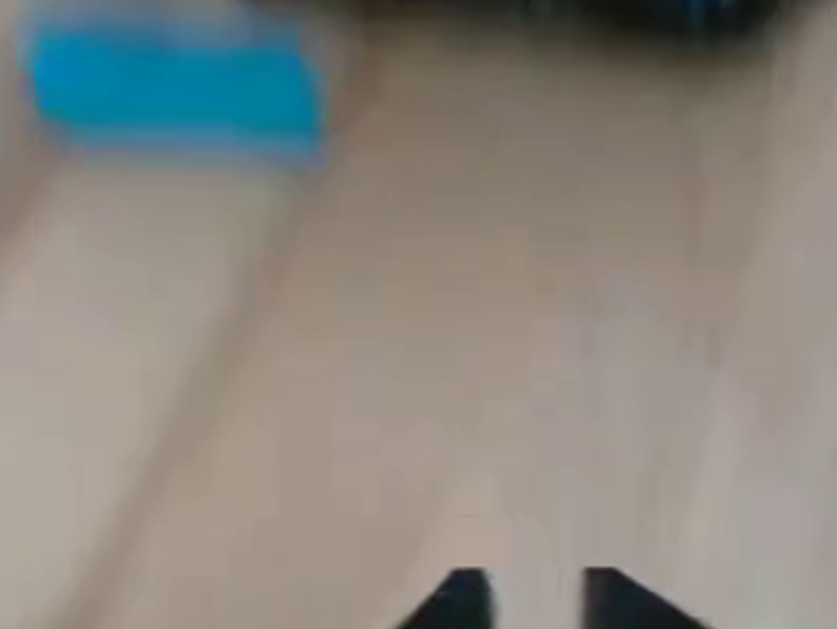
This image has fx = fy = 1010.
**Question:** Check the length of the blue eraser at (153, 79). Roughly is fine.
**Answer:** Around 6 cm, longest side.

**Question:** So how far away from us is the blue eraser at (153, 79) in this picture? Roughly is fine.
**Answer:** Close to 21 cm.

